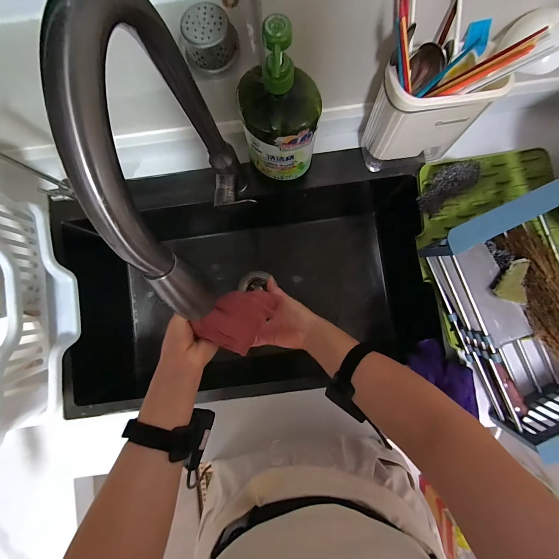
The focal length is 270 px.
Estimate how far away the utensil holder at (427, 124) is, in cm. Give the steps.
Endpoints: (379, 88), (512, 87)
True span ≈ 22.4 cm
Apparent span = √((512 − 379)² + (88 − 87)²) = 133 px
Distance from the camera = focal length × true span ÷ apparent span = 270 × 22.4 ÷ 133 = 45.5 cm
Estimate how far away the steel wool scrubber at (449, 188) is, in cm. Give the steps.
Endpoints: (418, 206), (479, 162)
True span ≈ 14.1 cm
Apparent span = √((479 − 418)² + (206 − 162)²) = 75 px
Distance from the camera = focal length × true span ÷ apparent span = 270 × 14.1 ÷ 75 = 50.8 cm
